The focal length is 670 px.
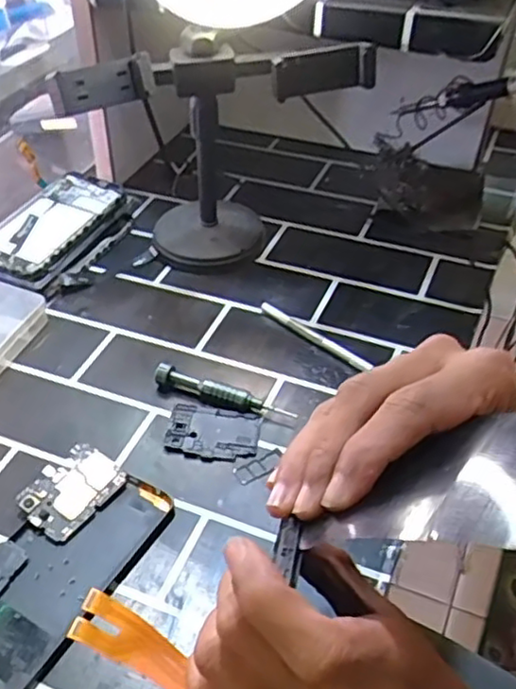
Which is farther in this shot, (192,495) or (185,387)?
(185,387)

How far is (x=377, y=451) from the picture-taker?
22.1 cm

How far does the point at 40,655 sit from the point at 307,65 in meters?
0.469

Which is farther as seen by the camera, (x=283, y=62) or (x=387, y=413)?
(x=283, y=62)

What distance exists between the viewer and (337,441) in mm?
233

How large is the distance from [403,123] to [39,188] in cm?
37.7

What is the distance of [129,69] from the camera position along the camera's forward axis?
1.735 feet

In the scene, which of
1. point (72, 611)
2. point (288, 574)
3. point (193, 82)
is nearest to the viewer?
point (288, 574)

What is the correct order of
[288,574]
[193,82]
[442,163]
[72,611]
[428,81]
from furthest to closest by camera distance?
[442,163] → [428,81] → [193,82] → [72,611] → [288,574]

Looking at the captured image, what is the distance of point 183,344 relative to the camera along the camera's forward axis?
0.552 m

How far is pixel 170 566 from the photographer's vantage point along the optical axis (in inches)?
15.59

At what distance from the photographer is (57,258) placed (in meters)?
0.597

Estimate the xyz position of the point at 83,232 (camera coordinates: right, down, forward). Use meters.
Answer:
(-0.161, -0.101, 0.623)

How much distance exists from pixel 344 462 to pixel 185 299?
0.403 meters

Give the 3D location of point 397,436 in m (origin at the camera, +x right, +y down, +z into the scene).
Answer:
(0.046, 0.031, 0.224)

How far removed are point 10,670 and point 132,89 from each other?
1.372ft

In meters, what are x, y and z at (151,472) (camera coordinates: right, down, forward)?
(-0.073, 0.088, 0.446)

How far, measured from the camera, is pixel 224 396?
0.497 meters

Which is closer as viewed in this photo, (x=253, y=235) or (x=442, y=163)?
(x=253, y=235)

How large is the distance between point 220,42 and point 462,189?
0.995ft

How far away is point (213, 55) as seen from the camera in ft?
1.803

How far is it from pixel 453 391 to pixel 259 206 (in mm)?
495

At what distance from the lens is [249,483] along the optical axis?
1.459ft
